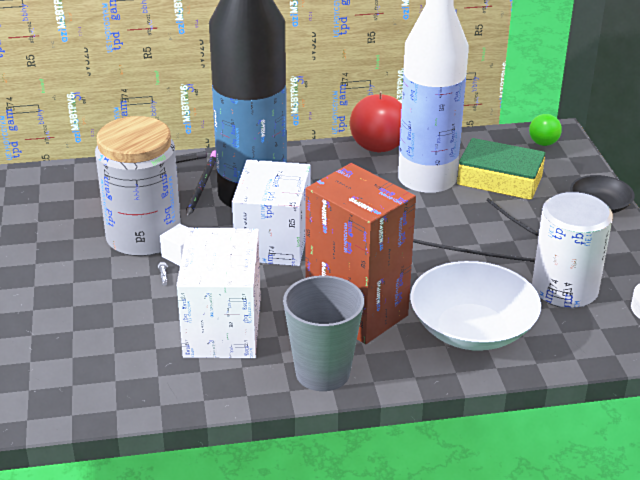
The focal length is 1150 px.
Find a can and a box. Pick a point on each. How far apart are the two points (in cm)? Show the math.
Can: pixel (571, 249), depth: about 122.0 cm
Box: pixel (363, 242), depth: about 114.7 cm
Offset in the image plane: about 22.3 cm
Depth offset = 122.0 - 114.7 = 7.3 cm
Straight-line distance = sqrt(offset in the image plane^2 + depth offset^2) = sqrt(22.3^2 + 7.3^2) = 23.5 cm
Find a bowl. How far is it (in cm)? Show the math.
Position in the image: (475, 304)
Opposite edges: (412, 306), (540, 306)
Size in pixels = 540 - 412 = 128 px
Actual size: about 13.5 cm
Depth = focal length * actual size / size in pixels = 1150 * 13.5 / 128 = 121.3 cm
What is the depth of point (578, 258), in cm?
122.6
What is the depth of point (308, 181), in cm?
135.0
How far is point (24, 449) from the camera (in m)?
1.096
